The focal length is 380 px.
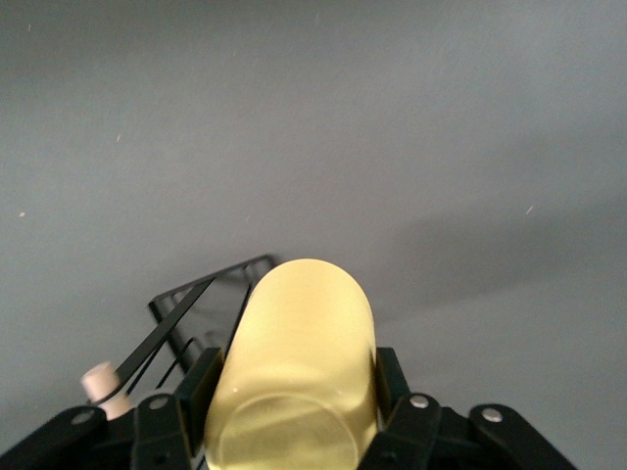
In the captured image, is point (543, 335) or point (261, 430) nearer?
point (261, 430)

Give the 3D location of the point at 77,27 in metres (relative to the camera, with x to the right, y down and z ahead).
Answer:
(-0.205, -0.180, 0.323)

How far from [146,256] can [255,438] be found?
0.945 feet

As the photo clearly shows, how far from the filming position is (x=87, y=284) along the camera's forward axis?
38.2 cm

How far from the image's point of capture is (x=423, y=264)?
359 mm

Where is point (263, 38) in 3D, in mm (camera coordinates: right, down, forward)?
(-45, -167, 318)

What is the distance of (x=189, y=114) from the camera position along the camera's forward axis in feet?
1.10

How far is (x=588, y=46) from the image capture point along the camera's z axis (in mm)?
306

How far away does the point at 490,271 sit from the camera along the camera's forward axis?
1.173 ft

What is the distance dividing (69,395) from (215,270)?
0.748 feet

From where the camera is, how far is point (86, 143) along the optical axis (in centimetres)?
34.7

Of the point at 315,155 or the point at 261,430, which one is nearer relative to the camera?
the point at 261,430

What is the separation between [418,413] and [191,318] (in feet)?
1.05

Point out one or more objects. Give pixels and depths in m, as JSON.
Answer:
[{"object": "small yellow tapered plastic cup", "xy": [294, 367], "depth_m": 0.132}]

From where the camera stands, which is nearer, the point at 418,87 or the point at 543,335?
the point at 418,87

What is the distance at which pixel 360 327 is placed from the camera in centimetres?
16.7

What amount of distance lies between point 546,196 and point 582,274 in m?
0.09

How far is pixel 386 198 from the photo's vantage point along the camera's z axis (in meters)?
0.35
